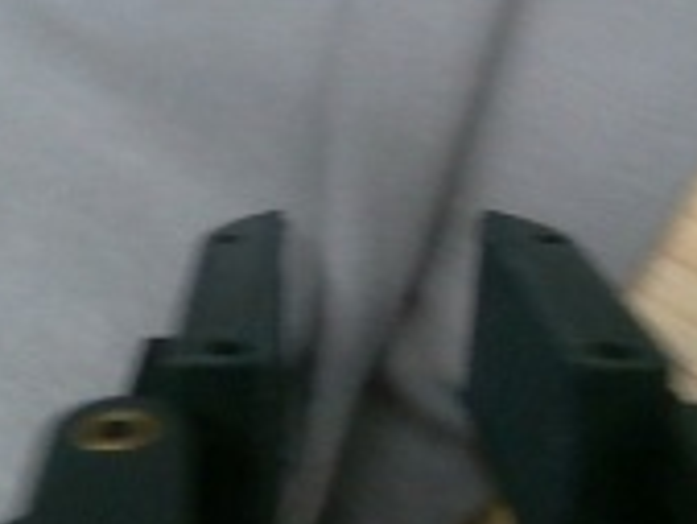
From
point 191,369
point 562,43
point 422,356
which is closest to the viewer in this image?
point 191,369

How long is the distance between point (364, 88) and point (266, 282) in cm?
3.9

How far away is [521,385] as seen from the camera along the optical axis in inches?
3.17

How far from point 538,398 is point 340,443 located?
22 mm

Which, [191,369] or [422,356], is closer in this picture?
[191,369]

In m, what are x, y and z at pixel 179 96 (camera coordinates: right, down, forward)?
(-0.023, -0.022, 0.118)

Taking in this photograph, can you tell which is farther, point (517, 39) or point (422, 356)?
point (517, 39)

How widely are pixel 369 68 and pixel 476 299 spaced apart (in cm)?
3.8

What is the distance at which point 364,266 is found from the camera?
9.8 cm

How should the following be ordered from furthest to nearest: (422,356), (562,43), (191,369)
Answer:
(562,43)
(422,356)
(191,369)

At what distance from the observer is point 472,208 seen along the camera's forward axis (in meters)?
0.10

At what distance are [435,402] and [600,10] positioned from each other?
0.198 ft

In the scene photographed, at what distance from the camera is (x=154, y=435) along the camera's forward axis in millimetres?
67

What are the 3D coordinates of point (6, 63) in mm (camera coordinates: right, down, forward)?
(-49, -28, 125)

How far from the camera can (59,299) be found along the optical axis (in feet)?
0.33

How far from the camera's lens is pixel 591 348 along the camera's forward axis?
7.4cm

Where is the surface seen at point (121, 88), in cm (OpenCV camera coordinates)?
(-3.1, -2.4, 12.0)

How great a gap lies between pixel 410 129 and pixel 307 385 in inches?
1.33

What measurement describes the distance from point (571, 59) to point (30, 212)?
0.07 m

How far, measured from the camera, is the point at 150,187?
0.358 ft

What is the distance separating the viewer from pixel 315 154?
0.353 feet

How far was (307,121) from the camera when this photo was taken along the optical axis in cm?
11.1
